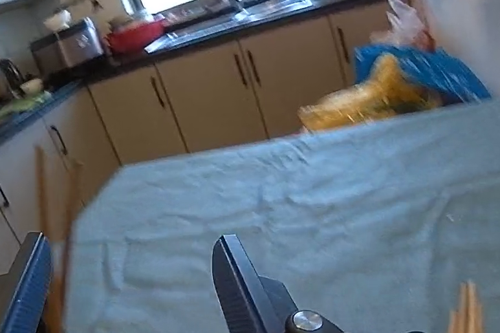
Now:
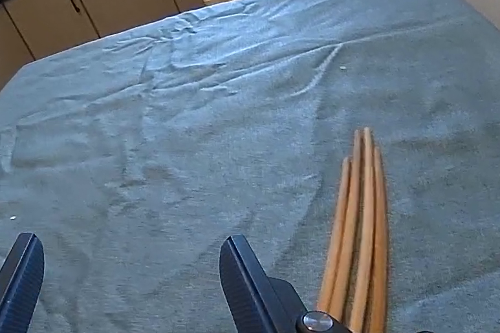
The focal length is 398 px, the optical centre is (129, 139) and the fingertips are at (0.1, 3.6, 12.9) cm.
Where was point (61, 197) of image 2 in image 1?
[185, 326]
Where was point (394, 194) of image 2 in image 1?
out of view
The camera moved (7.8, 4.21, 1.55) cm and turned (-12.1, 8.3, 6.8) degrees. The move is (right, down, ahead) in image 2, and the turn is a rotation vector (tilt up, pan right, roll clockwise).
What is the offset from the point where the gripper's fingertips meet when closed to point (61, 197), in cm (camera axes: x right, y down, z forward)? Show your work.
Same point in image 1: (185, 326)
Lens distortion: too large to triangulate
Depth by eye: about 35.5 cm
Right of the camera: about -6.2 cm
Down from the camera: about 5.3 cm
Offset = (right, down, depth) - fingertips = (-6.2, 5.3, 35.5) - (0.1, 3.6, 12.9) = (-6.3, 1.7, 22.6) cm
Between the fingers? no
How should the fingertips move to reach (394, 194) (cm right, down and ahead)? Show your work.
Same point in image 1: out of view, so can't triangulate
Depth by eye: about 21.1 cm
Right of the camera: about 16.9 cm
Down from the camera: about 3.5 cm
Offset = (right, down, depth) - fingertips = (16.9, 3.5, 21.1) - (0.1, 3.6, 12.9) = (16.8, -0.1, 8.2) cm
Between the fingers? no
